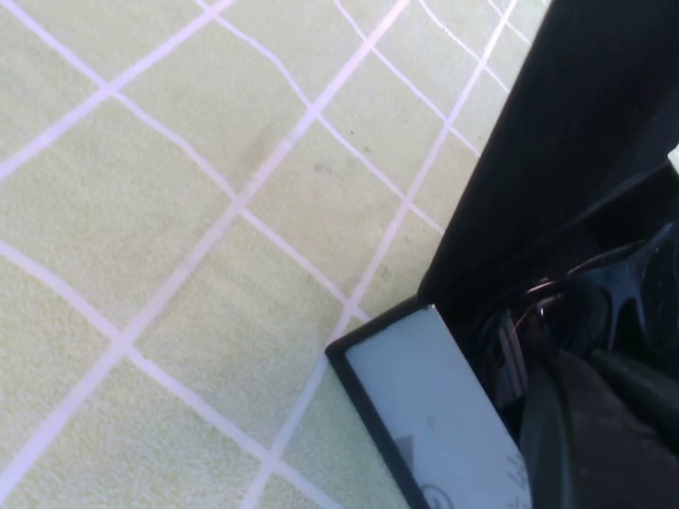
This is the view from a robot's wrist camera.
Operator: So how far is the surface at x=518, y=309 from the surface at x=259, y=457? I need it in centimetres. Roughly is fine.
Robot: 8 centimetres
Operator: Can you tell how far the surface at x=518, y=323 is from the camera? I need it in centimetres. Roughly is fine.
Robot: 16 centimetres
Operator: Need the camera-distance difference: the surface at x=521, y=470 minus the surface at x=579, y=383. I need it in centimetres. Roughly is fine.
Robot: 3 centimetres
Operator: Tell me the distance from the viewpoint to the surface at x=518, y=309. I need it in centimetres. Roughly is fine.
Robot: 17 centimetres
Operator: What's the distance to the surface at x=425, y=429 from the camera position? I need it in centimetres. Roughly is fine.
Robot: 14 centimetres
Operator: Depth reading at the surface at x=259, y=457? I need it in centimetres. Roughly is fine.
Robot: 13 centimetres
